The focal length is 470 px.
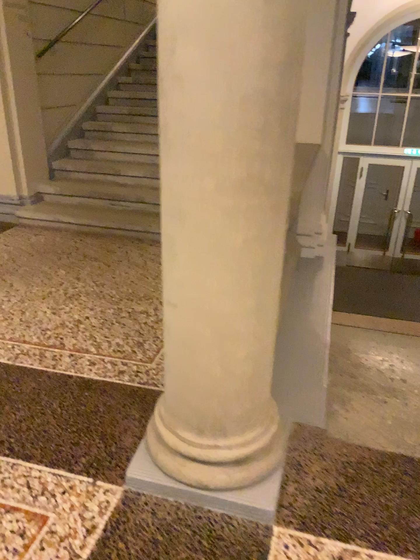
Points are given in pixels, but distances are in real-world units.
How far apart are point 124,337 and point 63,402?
59 cm

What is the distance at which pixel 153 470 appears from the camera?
1.67 m

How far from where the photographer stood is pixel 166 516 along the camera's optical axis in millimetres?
1562

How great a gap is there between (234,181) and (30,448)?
52.6 inches

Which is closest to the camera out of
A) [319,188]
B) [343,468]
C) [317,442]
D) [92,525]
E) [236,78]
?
[236,78]

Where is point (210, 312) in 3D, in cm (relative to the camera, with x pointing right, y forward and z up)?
(0, 137, -11)

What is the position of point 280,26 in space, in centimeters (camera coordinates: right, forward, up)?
(16, 107, 57)

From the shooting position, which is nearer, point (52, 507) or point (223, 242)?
point (223, 242)

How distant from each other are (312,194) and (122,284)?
161cm

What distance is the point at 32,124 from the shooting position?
4230mm

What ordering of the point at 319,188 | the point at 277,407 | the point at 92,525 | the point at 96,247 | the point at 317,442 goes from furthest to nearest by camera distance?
the point at 96,247
the point at 319,188
the point at 277,407
the point at 317,442
the point at 92,525

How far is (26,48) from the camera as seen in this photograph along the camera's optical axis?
159 inches

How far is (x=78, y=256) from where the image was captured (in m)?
3.70

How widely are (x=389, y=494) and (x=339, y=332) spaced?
3095 mm

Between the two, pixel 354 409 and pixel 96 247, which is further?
pixel 96 247

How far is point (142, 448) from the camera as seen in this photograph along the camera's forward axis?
1.75 m

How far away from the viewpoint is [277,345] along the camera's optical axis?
2.53 metres

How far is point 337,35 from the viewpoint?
320 cm

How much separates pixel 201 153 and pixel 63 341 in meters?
1.69

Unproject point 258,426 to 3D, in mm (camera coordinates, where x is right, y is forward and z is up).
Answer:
(165, 1572, -514)

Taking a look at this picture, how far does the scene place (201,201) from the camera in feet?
4.12

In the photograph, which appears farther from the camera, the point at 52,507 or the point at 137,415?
the point at 137,415

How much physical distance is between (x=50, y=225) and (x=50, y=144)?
0.90 metres
